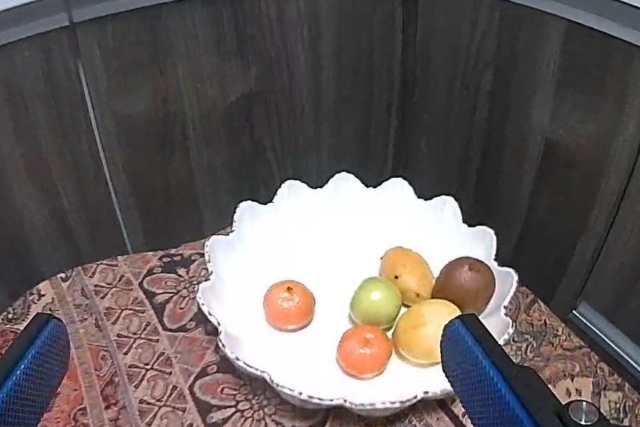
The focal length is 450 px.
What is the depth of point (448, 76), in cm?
55.2
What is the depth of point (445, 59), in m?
0.546
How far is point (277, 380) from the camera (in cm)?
29.9
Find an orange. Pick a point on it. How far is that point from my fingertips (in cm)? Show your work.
Where the fingertips would meet: pixel (253, 306), depth ≈ 13.1 cm
Orange: pixel (290, 304), depth ≈ 39.2 cm
Ahead = object depth − fingertip depth = 39.2 − 13.1 = 26.1 cm
Right of the fingertips ≈ 3.2 cm
Down from the fingertips ≈ 6.8 cm
Distance = √(ahead² + right² + down²) = √(26.1² + 3.2² + 6.8²) = 27.2 cm
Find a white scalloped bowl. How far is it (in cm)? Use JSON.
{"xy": [327, 238], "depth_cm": 48.1}
